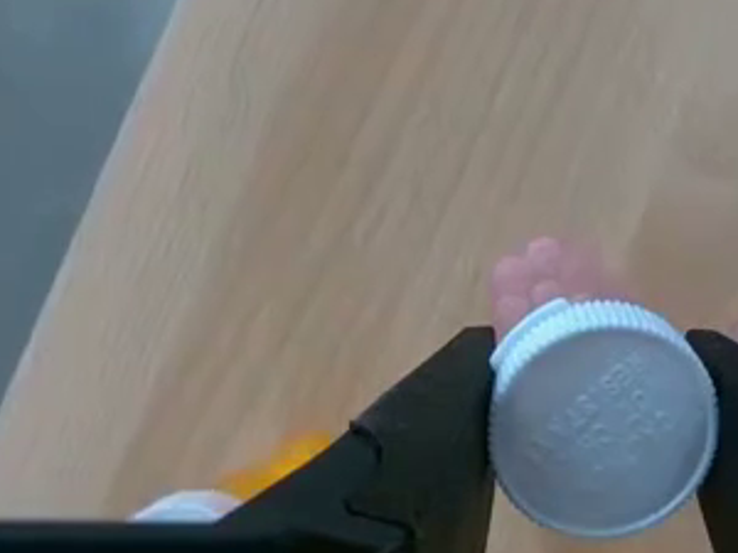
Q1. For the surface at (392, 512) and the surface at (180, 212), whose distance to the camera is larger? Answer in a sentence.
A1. Of the surface at (392, 512) and the surface at (180, 212), the more remote from the camera is the surface at (180, 212).

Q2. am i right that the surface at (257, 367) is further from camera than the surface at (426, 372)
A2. Yes

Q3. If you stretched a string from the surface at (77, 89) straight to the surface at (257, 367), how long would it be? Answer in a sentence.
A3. The distance of the surface at (77, 89) from the surface at (257, 367) is about 65.0cm.

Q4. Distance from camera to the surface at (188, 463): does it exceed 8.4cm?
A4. Yes

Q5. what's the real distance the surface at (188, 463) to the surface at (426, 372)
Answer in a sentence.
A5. A straight line from the surface at (188, 463) to the surface at (426, 372) would be 10.7cm long.

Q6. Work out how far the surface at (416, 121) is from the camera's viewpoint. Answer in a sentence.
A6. The camera's distance to the surface at (416, 121) comes out to 16.9cm.

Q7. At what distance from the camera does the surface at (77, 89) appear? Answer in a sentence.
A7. The range from the camera to the surface at (77, 89) is 75.7cm.

